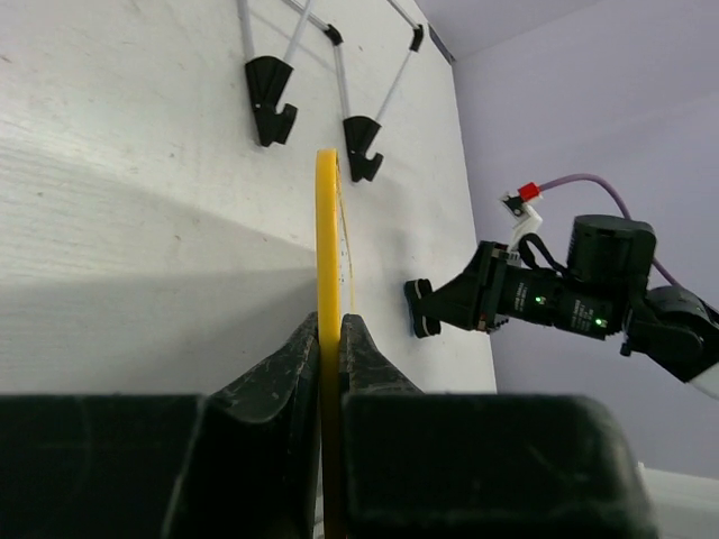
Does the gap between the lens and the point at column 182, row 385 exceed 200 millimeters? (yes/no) yes
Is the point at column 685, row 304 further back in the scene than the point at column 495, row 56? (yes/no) no
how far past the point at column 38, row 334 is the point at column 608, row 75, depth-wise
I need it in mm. 581
